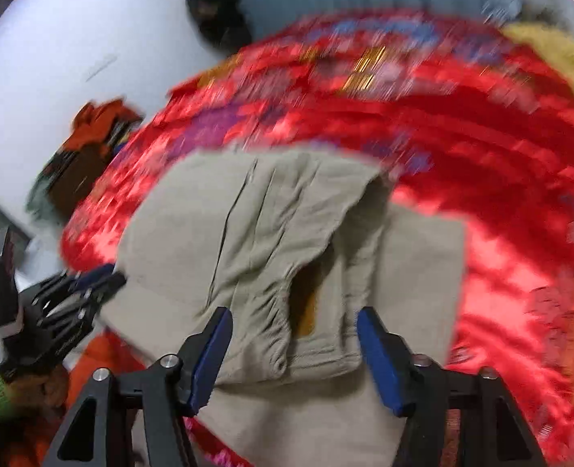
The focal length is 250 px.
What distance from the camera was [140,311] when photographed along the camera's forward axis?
0.582 ft

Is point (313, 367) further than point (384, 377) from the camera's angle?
Yes

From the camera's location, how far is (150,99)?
1.59 m

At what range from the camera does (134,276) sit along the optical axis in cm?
20.8

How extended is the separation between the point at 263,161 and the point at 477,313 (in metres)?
0.21

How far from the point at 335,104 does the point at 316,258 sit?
0.908ft

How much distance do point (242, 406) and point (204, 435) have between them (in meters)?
0.08

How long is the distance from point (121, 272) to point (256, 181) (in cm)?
16.8

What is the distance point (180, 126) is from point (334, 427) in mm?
614

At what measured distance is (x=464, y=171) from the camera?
7.75 inches

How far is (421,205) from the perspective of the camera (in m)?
0.20

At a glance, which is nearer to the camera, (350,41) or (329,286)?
(329,286)

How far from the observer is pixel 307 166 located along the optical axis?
184mm

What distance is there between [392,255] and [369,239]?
0.02 meters

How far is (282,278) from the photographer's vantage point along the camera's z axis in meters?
0.15

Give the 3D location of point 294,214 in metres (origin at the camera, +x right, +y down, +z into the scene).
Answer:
(0.005, -0.013, 0.171)

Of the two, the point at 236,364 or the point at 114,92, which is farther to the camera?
the point at 114,92

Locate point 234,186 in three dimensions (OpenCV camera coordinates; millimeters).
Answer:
(-46, -41, 209)

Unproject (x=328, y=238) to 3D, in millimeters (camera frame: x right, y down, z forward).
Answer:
(26, 3, 153)

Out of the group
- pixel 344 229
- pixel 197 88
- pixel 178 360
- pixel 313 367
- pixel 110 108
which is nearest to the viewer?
pixel 178 360

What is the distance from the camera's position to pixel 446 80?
0.857 feet

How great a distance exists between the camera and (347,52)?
0.39m

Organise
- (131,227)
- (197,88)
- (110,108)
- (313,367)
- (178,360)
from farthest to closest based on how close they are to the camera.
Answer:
(110,108) > (197,88) > (131,227) > (313,367) > (178,360)
